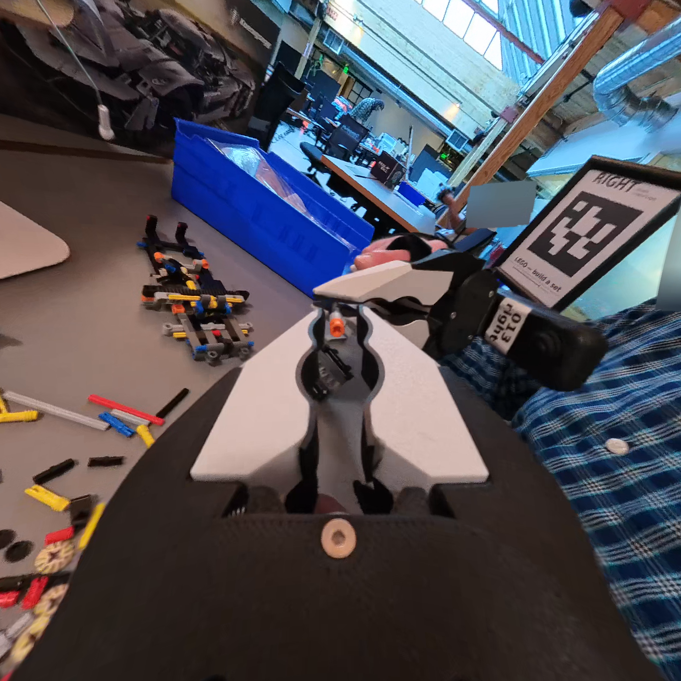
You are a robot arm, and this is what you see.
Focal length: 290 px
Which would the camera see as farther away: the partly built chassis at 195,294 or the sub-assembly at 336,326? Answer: That would be the partly built chassis.
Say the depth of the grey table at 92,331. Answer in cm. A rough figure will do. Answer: I'd say 22 cm.
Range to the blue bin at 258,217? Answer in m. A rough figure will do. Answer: Close to 0.40 m.
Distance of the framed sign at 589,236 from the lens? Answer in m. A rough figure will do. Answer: Close to 0.60 m.
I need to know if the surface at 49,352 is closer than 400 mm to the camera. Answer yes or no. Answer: Yes.
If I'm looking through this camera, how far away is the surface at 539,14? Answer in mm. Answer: Roughly 3937 mm.
